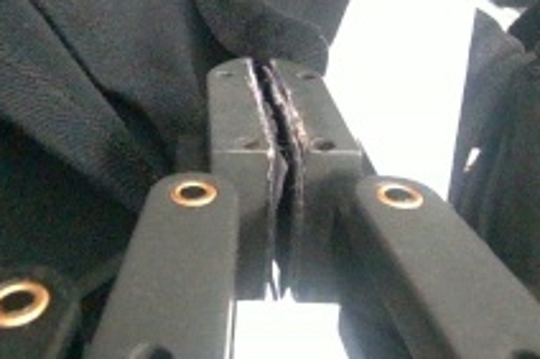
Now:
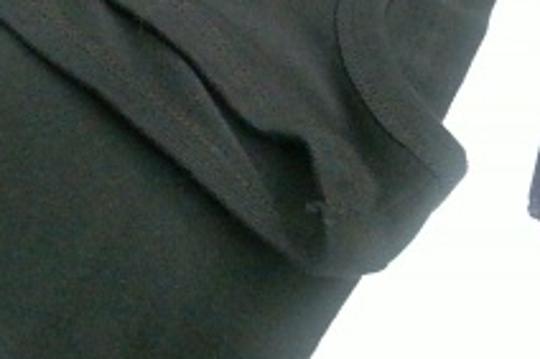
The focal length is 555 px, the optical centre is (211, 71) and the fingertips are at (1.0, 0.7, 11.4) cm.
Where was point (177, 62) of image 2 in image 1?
out of view
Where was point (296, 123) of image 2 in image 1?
[144, 75]
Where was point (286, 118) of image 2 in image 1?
[132, 68]
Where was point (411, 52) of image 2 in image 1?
[284, 4]
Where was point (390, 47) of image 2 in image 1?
out of view
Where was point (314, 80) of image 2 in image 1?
[164, 18]
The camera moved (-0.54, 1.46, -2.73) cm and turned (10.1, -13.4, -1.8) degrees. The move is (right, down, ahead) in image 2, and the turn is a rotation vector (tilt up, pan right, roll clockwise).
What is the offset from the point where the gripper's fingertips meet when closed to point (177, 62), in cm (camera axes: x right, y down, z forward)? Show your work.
In image 1: out of view, so can't triangulate
Depth by eye ≈ 16.7 cm
Right of the camera = (x − centre x) × depth ÷ focal length = (177 − 211) × 16.7 ÷ 555 = -1.0 cm
Down from the camera = (y − centre y) × depth ÷ focal length = (62 − 71) × 16.7 ÷ 555 = -0.3 cm
From the fingertips = (right, down, depth) − fingertips = (-1.0, -0.3, 16.7) − (1.0, 0.7, 11.4) = (-2.0, -1.0, 5.3) cm
Would closing now pinch that exact spot? no
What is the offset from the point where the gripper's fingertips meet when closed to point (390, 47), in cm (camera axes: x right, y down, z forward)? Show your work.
In image 1: out of view, so can't triangulate
Depth by eye ≈ 18.8 cm
Right of the camera = (x − centre x) × depth ÷ focal length = (390 − 211) × 18.8 ÷ 555 = 6.1 cm
Down from the camera = (y − centre y) × depth ÷ focal length = (47 − 71) × 18.8 ÷ 555 = -0.8 cm
From the fingertips = (right, down, depth) − fingertips = (6.1, -0.8, 18.8) − (1.0, 0.7, 11.4) = (5.1, -1.5, 7.4) cm
Would closing now pinch that exact spot? no
